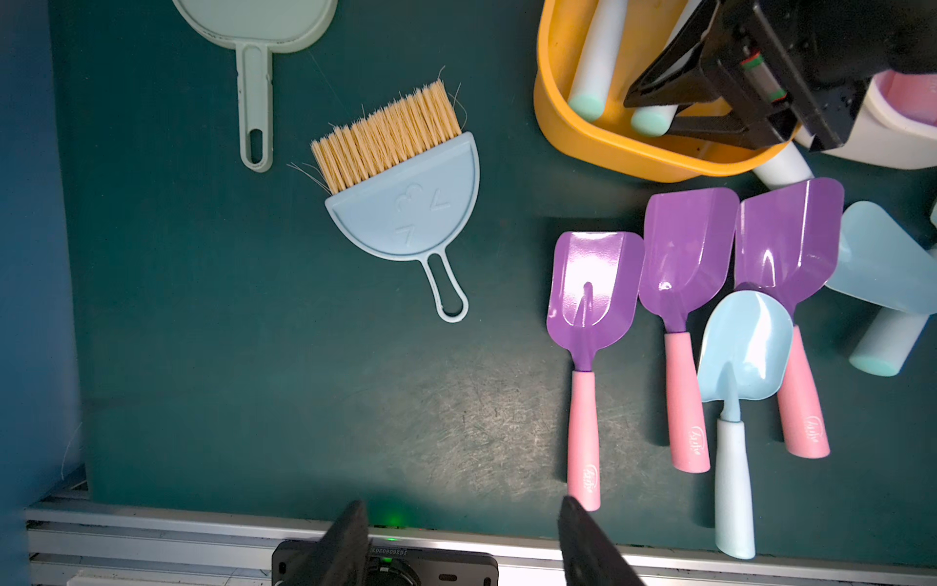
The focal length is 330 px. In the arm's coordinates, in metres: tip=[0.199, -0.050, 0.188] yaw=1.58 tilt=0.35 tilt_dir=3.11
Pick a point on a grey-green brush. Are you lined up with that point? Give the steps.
Grey-green brush: pixel (254, 31)
Going straight down, the gripper lands at: (460, 349)
Offset right in the picture ≈ -0.145 m
Offset up in the picture ≈ 0.219 m
Picture right, in the arm's axes = (cos(yaw), sin(yaw)) = (cos(1.58), sin(1.58)) = (-0.009, 1.000)
Picture up, in the arm's axes = (-sin(yaw), cos(yaw)) = (-1.000, -0.009)
Move = offset right · picture right + offset up · picture up = -0.145 · (-0.009, 1.000) + 0.219 · (-1.000, -0.009) = (-0.218, -0.147) m
New position = tip + move = (0.199, -0.050) + (-0.218, -0.147) = (-0.019, -0.197) m
Length of the move = √((-0.218)² + (-0.147)²) = 0.263 m
Lined up (within 0.02 m)? 0.263 ≥ 0.02, so no
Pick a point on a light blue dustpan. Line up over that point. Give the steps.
Light blue dustpan: pixel (405, 213)
Going straight down, the gripper lands at: (460, 349)
Offset right in the picture ≈ -0.043 m
Offset up in the picture ≈ 0.102 m
Picture right, in the arm's axes = (cos(yaw), sin(yaw)) = (cos(1.58), sin(1.58)) = (-0.009, 1.000)
Picture up, in the arm's axes = (-sin(yaw), cos(yaw)) = (-1.000, -0.009)
Move = offset right · picture right + offset up · picture up = -0.043 · (-0.009, 1.000) + 0.102 · (-1.000, -0.009) = (-0.102, -0.044) m
New position = tip + move = (0.199, -0.050) + (-0.102, -0.044) = (0.097, -0.094) m
Length of the move = √((-0.102)² + (-0.044)²) = 0.111 m
Lined up before the move (within 0.02 m)? 0.111 ≥ 0.02, so no
